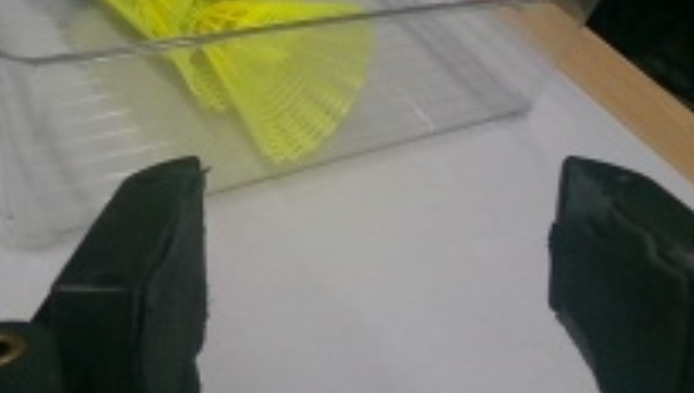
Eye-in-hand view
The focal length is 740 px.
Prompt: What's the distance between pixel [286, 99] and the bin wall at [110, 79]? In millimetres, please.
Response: roughly 70 millimeters

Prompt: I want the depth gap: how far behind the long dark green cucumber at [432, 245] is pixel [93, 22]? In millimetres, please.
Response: long dark green cucumber not visible

